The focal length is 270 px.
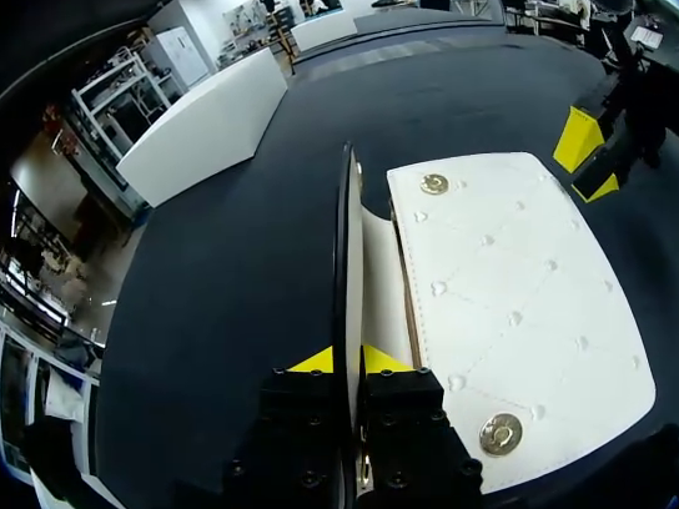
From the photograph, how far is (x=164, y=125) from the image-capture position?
0.360 metres

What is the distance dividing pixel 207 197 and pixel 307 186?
21.2 centimetres

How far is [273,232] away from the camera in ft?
0.967

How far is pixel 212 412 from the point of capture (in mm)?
193

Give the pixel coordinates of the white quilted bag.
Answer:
(513, 295)

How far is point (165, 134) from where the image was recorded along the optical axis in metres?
0.372

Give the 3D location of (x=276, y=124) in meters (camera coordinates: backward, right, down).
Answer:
(-0.496, -0.134, -0.272)

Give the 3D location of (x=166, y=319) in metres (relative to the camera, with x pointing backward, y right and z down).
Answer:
(-0.282, -0.224, 0.084)

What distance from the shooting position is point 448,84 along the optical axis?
38.3 centimetres

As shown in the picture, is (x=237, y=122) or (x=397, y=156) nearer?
(x=397, y=156)

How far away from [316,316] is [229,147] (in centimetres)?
35.9

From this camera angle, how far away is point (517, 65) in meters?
0.379

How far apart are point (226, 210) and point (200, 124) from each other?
0.175m

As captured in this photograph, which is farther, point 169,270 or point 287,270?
point 169,270

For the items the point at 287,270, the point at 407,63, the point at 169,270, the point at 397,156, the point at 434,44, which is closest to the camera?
the point at 287,270

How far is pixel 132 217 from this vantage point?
2.767 metres

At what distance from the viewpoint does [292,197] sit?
0.320 metres

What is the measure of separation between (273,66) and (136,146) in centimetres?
42.0
